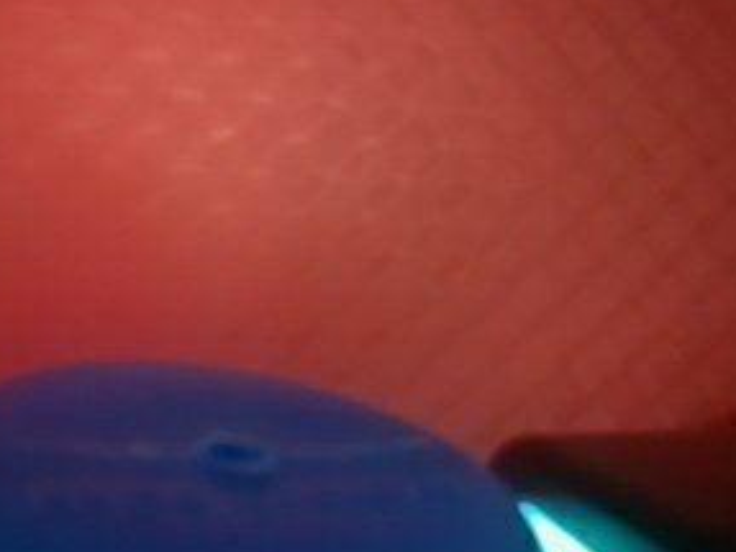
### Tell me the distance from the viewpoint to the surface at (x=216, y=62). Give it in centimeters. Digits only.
12.7

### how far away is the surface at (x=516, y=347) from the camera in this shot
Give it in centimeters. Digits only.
15.0

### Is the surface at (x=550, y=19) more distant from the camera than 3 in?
yes

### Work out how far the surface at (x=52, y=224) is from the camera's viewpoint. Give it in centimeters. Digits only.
12.5

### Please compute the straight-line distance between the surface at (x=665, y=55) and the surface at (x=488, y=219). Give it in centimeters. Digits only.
3.9

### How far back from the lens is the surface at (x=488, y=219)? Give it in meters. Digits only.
0.144

